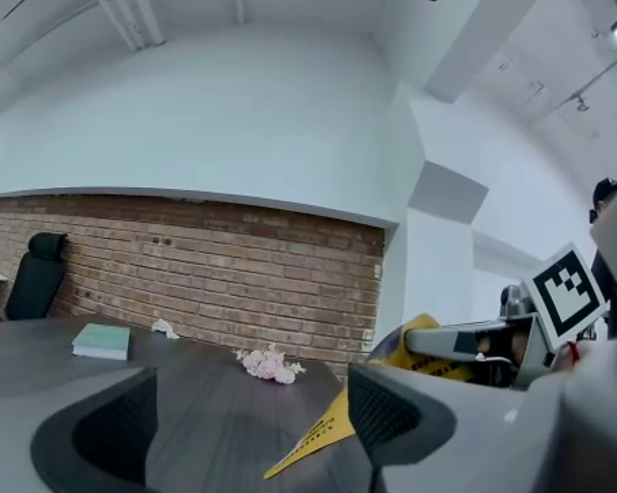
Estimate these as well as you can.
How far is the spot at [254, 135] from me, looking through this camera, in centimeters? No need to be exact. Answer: 91 cm from the camera.
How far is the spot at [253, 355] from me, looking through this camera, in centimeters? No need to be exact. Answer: 59 cm from the camera.
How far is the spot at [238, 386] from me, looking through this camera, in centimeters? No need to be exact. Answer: 47 cm from the camera.
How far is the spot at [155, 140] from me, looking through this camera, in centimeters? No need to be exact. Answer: 81 cm from the camera.
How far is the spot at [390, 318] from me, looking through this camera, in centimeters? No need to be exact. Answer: 87 cm from the camera.
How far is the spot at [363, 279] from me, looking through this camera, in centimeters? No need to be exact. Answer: 100 cm from the camera.
